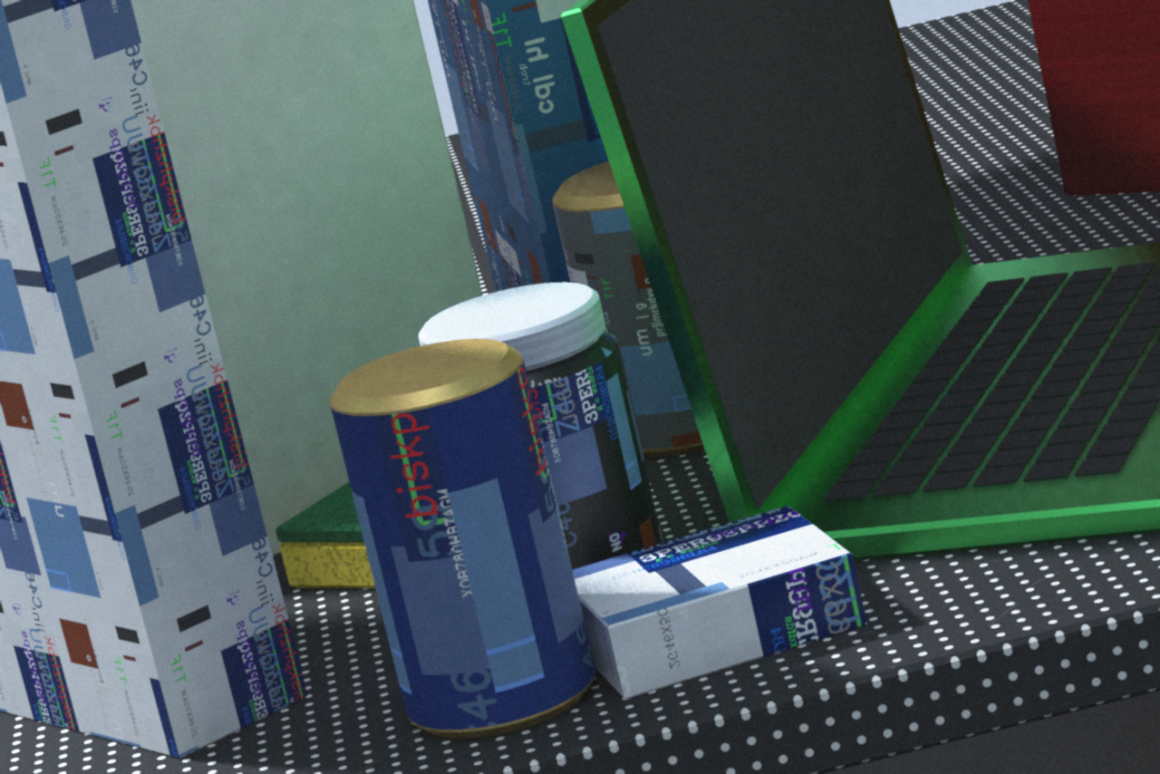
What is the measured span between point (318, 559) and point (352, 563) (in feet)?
0.054

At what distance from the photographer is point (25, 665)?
1.429m

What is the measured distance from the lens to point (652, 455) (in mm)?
1582

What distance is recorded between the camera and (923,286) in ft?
5.393

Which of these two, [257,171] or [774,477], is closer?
[774,477]

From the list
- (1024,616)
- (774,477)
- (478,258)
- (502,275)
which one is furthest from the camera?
(478,258)

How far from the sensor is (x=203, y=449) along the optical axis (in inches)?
53.61

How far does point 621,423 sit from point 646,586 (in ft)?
0.266

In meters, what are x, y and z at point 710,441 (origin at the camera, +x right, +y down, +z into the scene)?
(0.046, 0.020, 1.410)

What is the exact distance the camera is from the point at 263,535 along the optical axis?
1380mm

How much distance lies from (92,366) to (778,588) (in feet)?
0.797

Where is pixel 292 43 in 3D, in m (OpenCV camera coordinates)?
(-0.113, -0.134, 1.545)

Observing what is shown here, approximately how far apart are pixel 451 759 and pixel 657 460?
0.971 feet

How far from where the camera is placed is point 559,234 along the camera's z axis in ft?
5.427

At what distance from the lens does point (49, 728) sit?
1.428 m

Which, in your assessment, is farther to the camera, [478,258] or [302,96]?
[478,258]

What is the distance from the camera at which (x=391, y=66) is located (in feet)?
5.143

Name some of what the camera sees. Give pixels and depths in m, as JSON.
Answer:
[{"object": "can", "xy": [464, 537], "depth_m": 1.297}, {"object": "laptop", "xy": [863, 290], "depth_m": 1.575}]
